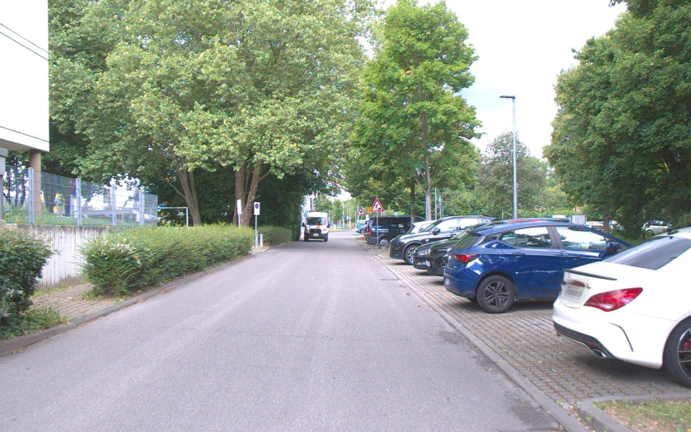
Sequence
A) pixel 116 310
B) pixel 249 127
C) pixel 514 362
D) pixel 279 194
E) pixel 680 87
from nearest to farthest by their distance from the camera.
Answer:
pixel 514 362, pixel 116 310, pixel 680 87, pixel 249 127, pixel 279 194

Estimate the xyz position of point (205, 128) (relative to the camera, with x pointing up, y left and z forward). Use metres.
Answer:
(4.52, 7.63, 35.96)

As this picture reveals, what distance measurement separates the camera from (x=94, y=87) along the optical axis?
41.0 metres

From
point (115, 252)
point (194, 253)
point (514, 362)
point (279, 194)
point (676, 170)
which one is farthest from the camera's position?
point (279, 194)

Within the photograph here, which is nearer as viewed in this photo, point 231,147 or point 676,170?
point 676,170

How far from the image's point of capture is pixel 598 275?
6.36 m

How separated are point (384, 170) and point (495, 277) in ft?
77.7

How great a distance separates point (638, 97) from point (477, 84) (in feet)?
25.7

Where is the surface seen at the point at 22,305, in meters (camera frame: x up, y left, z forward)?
(-1.11, 4.20, 8.60)

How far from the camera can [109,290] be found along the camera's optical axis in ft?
40.8

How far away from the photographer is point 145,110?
35038mm

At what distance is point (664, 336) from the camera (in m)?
5.92

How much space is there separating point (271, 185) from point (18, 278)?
134 ft

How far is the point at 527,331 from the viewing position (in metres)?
9.15

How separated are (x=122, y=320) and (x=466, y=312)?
18.8 ft

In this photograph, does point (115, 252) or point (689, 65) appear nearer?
point (115, 252)

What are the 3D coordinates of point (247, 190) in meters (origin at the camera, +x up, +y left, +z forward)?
(1.60, 6.54, 44.04)

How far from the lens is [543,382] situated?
633cm

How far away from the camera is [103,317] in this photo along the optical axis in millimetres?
10735

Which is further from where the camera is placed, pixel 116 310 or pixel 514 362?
pixel 116 310

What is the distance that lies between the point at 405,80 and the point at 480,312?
17316 millimetres

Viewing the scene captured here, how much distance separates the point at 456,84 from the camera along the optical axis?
28821mm

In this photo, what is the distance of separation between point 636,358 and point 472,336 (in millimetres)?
3132
